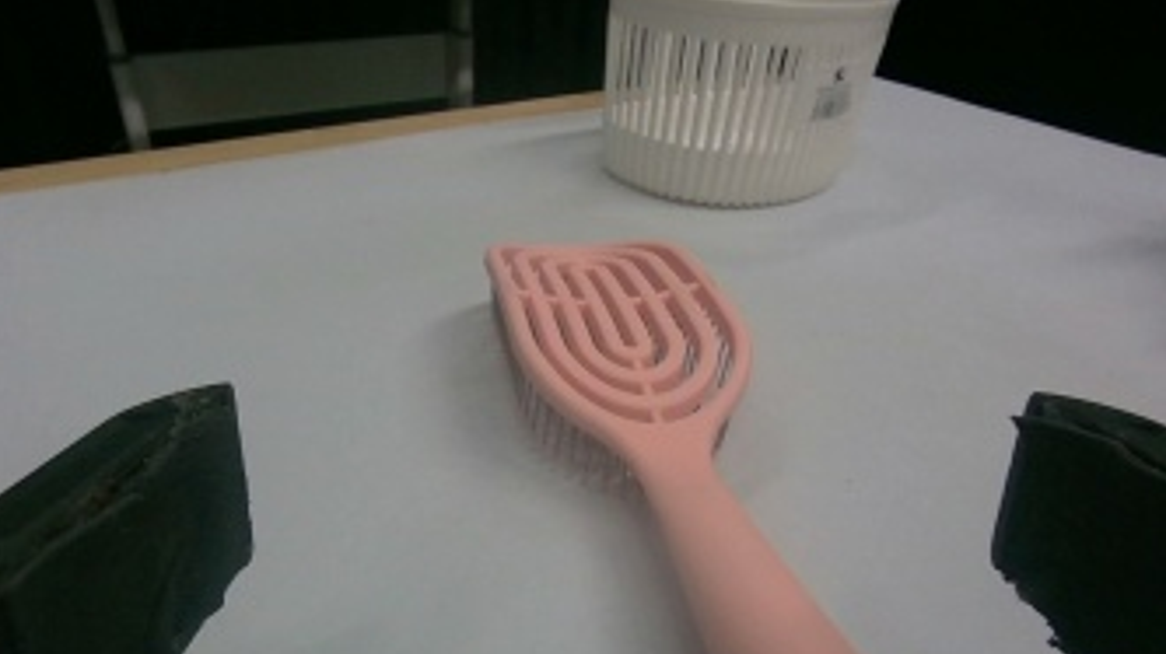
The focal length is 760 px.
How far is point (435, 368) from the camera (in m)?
0.268
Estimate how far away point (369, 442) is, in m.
0.233
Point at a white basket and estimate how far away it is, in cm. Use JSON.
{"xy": [744, 47], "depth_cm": 35.4}
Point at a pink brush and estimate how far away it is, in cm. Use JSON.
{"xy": [628, 344], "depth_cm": 23.5}
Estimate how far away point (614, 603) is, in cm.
19.0
